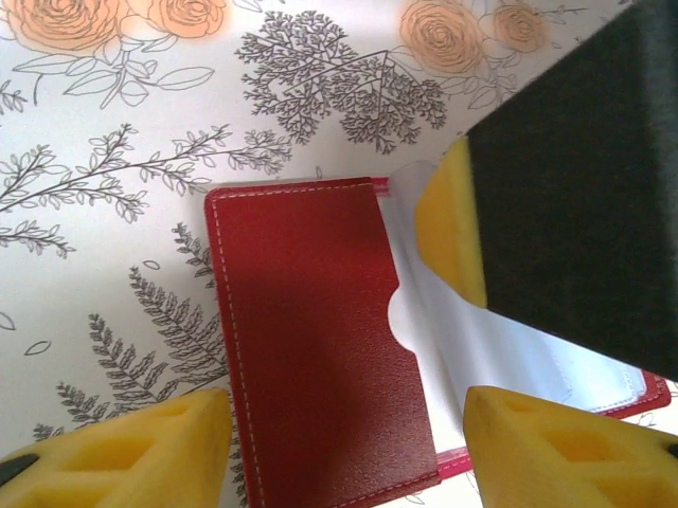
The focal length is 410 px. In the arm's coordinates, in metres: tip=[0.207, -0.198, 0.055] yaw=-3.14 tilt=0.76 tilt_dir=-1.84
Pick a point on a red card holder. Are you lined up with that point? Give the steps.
Red card holder: at (333, 418)
Spot straight below the gripper: (323, 396)
Offset right in the picture: about 0.003 m
Offset up in the picture: about -0.007 m
Picture right, in the arm's axes = (cos(yaw), sin(yaw)) = (cos(-3.14), sin(-3.14)) = (-1.000, -0.002)
Picture up, in the arm's axes = (-sin(yaw), cos(yaw)) = (0.002, -1.000)
Move = offset right * picture right + offset up * picture up = 0.003 * (-1.000, -0.002) + (-0.007) * (0.002, -1.000) = (-0.003, 0.007) m
Target = tip + move = (0.207, -0.198) + (-0.003, 0.007) = (0.204, -0.191) m
Length of the move = sqrt((-0.003)^2 + 0.007^2) = 0.008 m
Lined up (within 0.02 m)? 0.008 < 0.02, so yes
